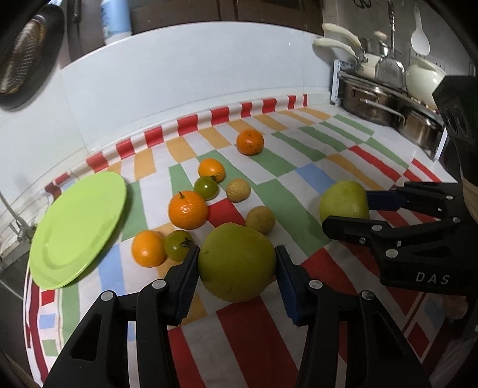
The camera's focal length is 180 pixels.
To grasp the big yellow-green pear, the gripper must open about 0.045 m.
